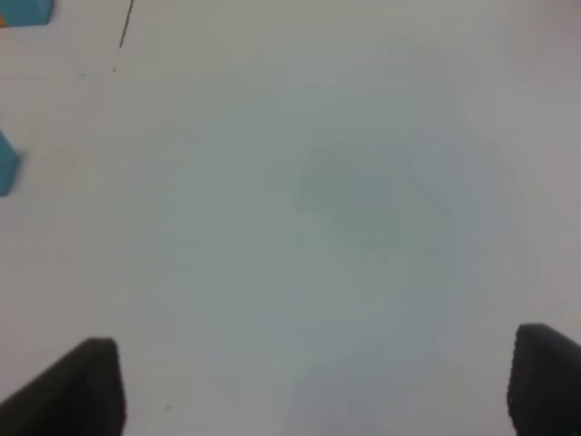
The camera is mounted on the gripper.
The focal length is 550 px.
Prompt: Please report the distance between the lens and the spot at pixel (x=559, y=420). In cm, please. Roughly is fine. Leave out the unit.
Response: 10

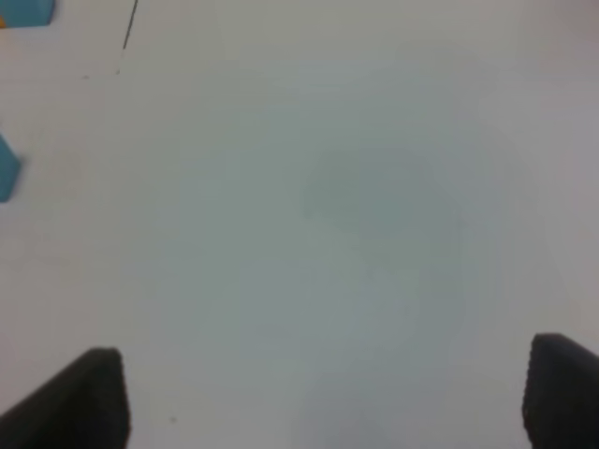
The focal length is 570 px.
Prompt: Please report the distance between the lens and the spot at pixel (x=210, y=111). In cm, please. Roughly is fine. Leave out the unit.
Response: 50

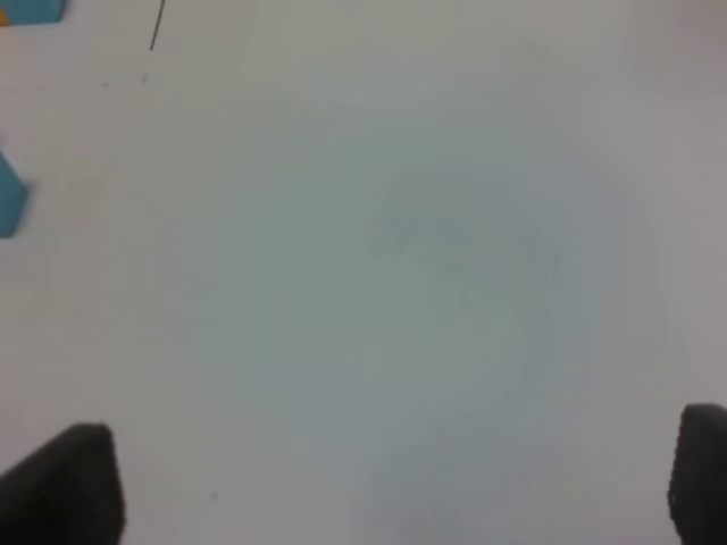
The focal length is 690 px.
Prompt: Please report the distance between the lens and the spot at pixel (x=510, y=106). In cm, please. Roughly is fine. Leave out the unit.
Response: 51

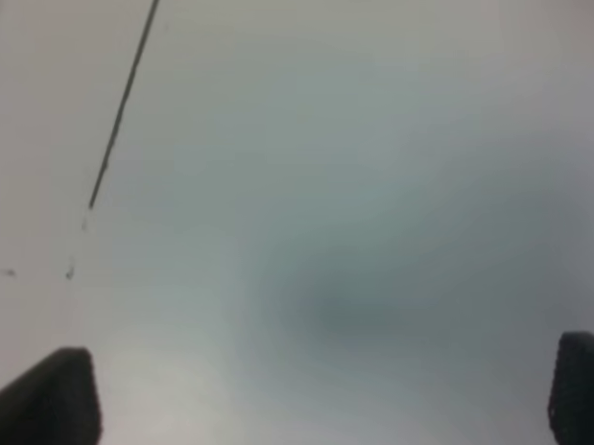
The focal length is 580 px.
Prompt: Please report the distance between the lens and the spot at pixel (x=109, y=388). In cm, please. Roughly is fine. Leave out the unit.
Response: 27

